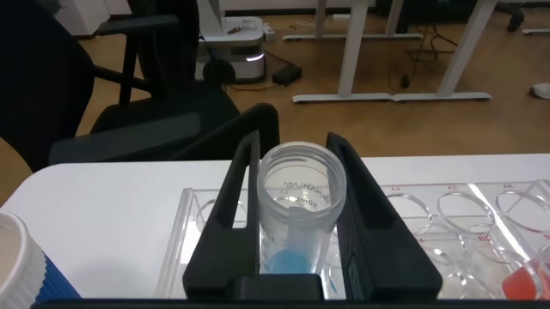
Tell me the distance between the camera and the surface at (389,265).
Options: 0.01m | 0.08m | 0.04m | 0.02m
0.08m
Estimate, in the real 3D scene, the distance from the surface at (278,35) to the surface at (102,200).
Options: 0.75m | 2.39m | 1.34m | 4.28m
2.39m
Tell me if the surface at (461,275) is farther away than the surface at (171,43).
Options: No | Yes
No
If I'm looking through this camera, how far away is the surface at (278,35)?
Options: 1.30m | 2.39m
2.39m
